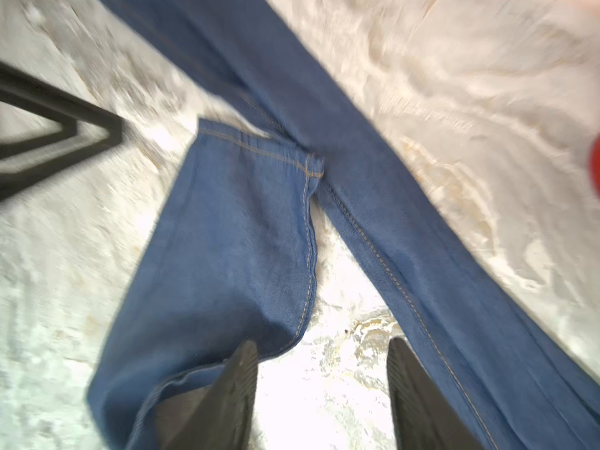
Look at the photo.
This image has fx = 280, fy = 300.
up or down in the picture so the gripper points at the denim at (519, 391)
down

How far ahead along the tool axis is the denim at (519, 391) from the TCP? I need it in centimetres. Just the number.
6.9

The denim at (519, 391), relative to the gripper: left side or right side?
right

